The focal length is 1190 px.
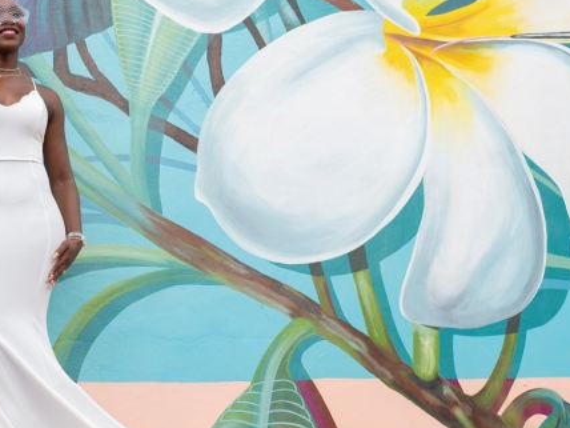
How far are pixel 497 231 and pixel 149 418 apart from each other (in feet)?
4.61

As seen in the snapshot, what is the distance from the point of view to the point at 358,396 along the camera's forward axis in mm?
4192

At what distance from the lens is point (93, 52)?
426 centimetres

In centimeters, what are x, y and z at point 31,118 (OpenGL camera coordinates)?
(-85, 32, -400)

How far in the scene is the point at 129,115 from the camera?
4257 mm

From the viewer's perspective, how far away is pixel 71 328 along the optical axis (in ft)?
13.7

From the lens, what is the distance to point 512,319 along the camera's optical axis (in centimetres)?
427

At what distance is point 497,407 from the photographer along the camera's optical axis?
13.8ft

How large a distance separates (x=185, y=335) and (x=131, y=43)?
1055mm

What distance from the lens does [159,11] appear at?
14.0 ft

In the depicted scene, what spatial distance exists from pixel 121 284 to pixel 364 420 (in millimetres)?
980

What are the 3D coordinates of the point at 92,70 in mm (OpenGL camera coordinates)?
(-685, 511, -4254)

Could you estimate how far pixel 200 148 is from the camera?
4254 mm

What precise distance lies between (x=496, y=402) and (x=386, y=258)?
64cm

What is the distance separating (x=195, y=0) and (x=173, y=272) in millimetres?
979

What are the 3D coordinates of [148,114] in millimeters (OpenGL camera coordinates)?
(-487, 356, -4257)

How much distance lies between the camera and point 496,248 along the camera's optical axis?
4.28m

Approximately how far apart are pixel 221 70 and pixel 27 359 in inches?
48.5
